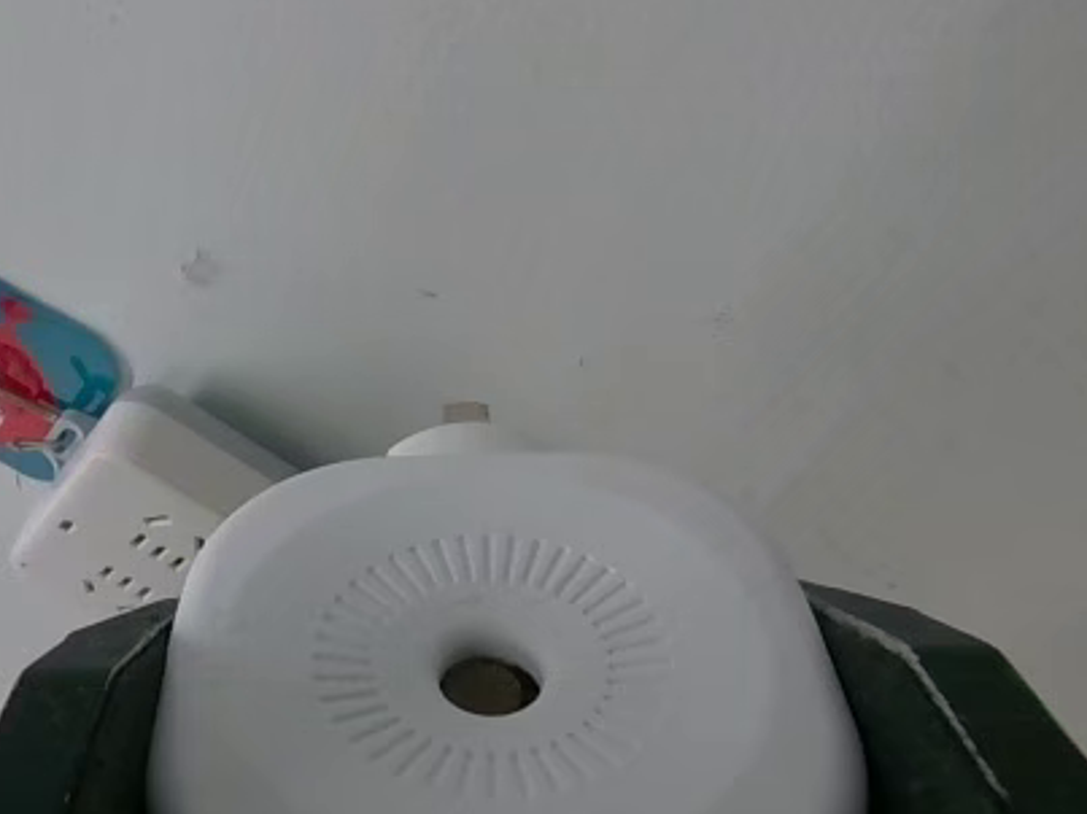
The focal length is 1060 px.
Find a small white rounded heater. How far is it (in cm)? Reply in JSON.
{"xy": [505, 774], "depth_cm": 7.7}
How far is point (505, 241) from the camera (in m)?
0.272
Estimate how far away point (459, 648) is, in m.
0.089
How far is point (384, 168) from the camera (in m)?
0.263
